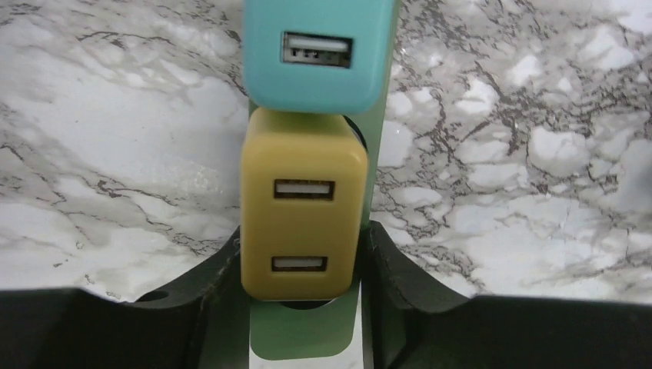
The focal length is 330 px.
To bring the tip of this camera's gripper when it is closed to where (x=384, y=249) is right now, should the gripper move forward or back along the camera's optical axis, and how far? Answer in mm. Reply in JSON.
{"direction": "back", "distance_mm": 42}

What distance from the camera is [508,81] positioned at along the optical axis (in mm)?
147

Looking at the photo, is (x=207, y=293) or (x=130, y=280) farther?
(x=130, y=280)

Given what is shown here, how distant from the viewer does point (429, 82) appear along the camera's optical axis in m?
0.141

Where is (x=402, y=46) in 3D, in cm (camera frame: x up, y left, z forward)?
(5.7, -3.0, 13.4)

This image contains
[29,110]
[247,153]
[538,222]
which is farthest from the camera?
[538,222]

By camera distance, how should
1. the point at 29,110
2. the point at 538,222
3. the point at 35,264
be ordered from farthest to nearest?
the point at 538,222
the point at 35,264
the point at 29,110

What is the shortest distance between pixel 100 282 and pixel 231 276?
104 millimetres

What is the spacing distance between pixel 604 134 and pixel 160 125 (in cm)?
20.9

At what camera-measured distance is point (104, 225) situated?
5.52 inches

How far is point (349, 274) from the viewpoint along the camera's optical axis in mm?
79

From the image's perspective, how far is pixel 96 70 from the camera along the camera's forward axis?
0.119m

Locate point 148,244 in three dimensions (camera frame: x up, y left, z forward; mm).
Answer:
(-25, 80, 147)

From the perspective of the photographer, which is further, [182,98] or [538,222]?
[538,222]

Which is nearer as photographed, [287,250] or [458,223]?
[287,250]

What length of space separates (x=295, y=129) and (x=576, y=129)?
161 millimetres

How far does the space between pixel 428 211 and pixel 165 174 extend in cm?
12.1

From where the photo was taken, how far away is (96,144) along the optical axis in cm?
12.8

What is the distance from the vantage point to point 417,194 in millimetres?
161

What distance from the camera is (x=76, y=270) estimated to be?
14.6cm

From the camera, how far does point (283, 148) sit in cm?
6.3

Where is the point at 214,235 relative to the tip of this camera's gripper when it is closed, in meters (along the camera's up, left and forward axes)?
(-0.003, 0.045, 0.002)

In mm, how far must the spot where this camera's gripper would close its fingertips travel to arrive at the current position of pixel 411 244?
55

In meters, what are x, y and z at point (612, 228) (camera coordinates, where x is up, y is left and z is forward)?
(-0.023, -0.165, 0.192)

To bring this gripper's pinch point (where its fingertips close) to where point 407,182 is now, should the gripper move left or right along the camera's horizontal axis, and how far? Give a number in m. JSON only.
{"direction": "right", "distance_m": 0.044}

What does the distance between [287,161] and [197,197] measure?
0.093 metres

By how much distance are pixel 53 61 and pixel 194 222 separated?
7.7 cm
